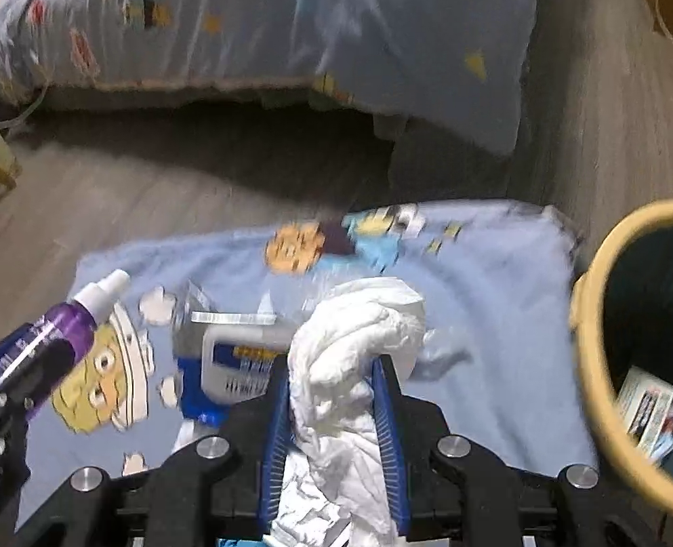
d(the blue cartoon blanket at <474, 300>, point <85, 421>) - 370 mm.
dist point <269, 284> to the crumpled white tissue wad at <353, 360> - 260 mm.
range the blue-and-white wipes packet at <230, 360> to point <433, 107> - 393 mm.
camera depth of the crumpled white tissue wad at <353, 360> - 116 mm.
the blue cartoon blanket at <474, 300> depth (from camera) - 304 mm.
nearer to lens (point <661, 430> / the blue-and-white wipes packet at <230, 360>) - The blue-and-white wipes packet at <230, 360>.
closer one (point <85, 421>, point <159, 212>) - Point <85, 421>.
